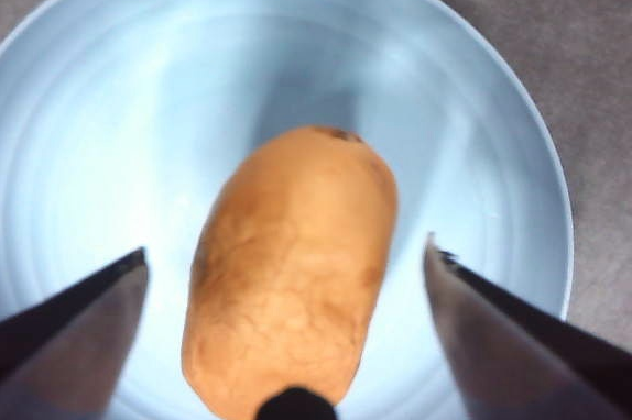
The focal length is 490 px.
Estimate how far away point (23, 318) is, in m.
0.090
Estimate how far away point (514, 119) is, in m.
0.150
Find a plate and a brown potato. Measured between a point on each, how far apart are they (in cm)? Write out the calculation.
Plate: at (101, 130), depth ≈ 16.9 cm
Brown potato: at (287, 269), depth ≈ 12.2 cm
Offset across the image ≈ 7.4 cm
Depth offset = 16.9 − 12.2 = 4.7 cm
Straight-line distance = √(offset across the image² + depth offset²) = √(7.4² + 4.7²) = 8.8 cm
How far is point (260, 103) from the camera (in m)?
0.168
